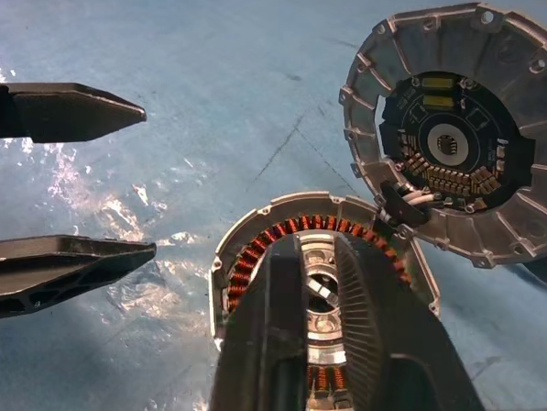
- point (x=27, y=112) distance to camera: 158 millimetres.
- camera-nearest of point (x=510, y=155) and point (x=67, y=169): Point (x=510, y=155).
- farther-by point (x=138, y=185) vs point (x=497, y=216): 106 millimetres.
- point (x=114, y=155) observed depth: 244 millimetres.
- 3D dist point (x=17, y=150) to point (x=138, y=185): 99 millimetres.
